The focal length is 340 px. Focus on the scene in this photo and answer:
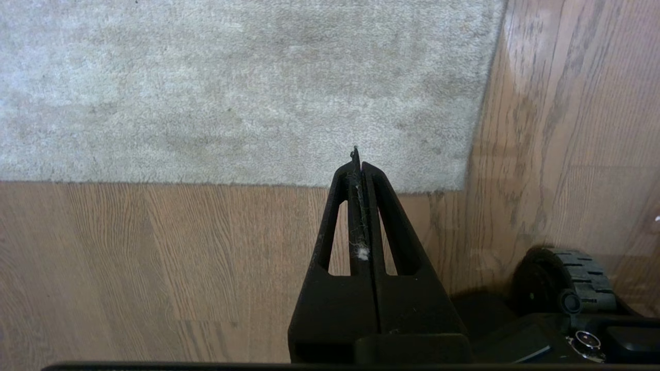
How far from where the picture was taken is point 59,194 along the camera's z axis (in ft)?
1.742

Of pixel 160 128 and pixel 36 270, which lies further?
pixel 36 270

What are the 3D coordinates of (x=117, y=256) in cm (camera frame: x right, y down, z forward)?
(-37.2, 10.9, 57.8)

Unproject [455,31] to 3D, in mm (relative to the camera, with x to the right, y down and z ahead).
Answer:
(153, -197, 398)

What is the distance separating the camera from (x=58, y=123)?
46.8cm

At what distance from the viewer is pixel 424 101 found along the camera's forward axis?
0.431m

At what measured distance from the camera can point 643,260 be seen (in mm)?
540

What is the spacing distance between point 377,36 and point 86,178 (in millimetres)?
474

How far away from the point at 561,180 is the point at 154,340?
78.1 cm

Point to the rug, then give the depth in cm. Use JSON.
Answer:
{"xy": [247, 87], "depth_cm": 43.5}

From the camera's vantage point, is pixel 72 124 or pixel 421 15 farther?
pixel 72 124

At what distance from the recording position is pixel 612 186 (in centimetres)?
48.9

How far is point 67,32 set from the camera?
0.413 metres

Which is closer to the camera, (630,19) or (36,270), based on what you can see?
(630,19)

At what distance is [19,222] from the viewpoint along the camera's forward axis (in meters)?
0.563

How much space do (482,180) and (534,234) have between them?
137 millimetres

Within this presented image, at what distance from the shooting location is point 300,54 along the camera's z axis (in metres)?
0.417

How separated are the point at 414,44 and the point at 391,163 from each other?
0.505 ft
